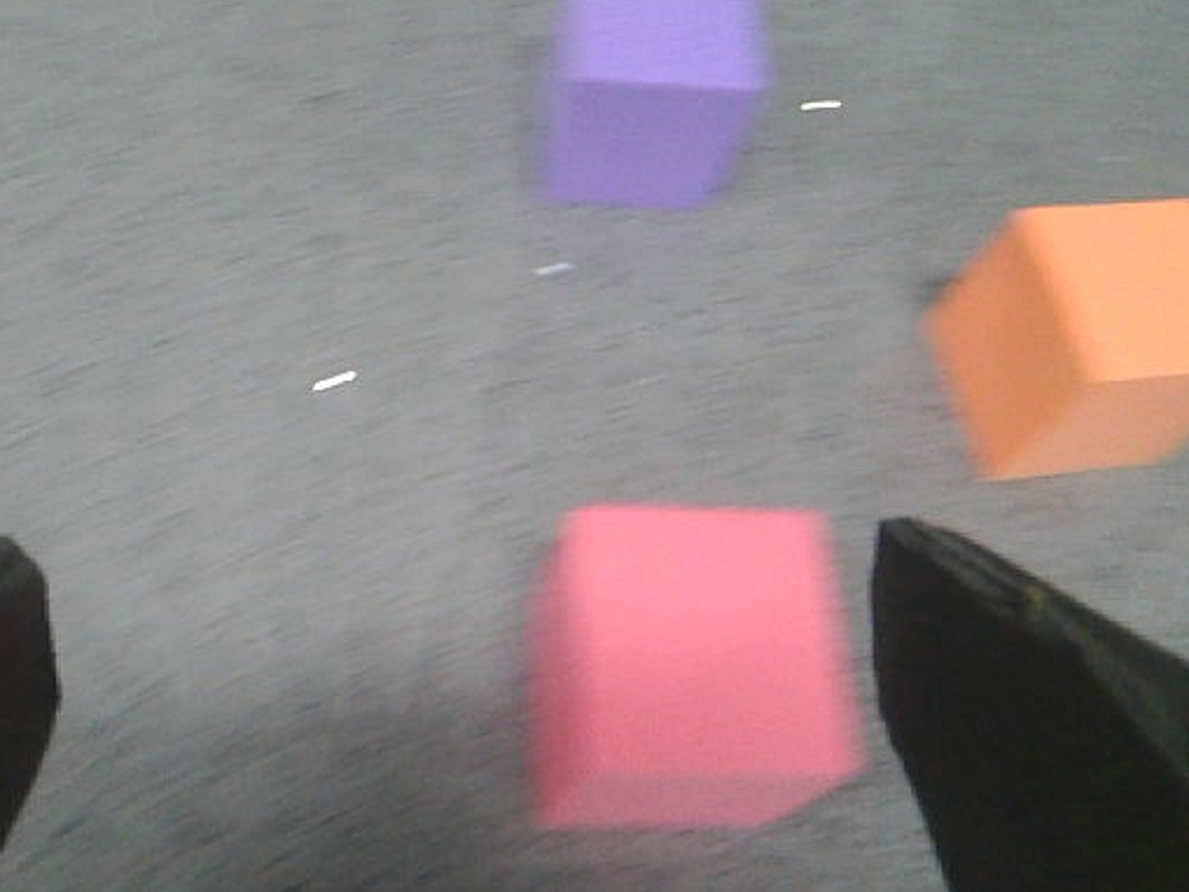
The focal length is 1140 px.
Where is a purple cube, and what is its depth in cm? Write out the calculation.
Location: (659, 71)
Endpoints: (549, 75), (770, 86)
Apparent span = sqrt((770 - 549)^2 + (86 - 75)^2) = 221 px
Actual span ≈ 6.9 cm
Distance = focal length * actual span / apparent span = 1140 * 6.9 / 221 = 35.6 cm
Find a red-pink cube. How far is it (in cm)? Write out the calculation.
Location: (692, 659)
Endpoints: (698, 510), (698, 825)
Apparent span = 825 - 510 = 315 px
Actual span ≈ 7.8 cm
Distance = focal length * actual span / apparent span = 1140 * 7.8 / 315 = 28.2 cm
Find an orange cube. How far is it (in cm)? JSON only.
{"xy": [1066, 337], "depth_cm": 31.9}
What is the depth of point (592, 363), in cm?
36.8
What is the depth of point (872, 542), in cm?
34.3
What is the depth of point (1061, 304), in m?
0.322
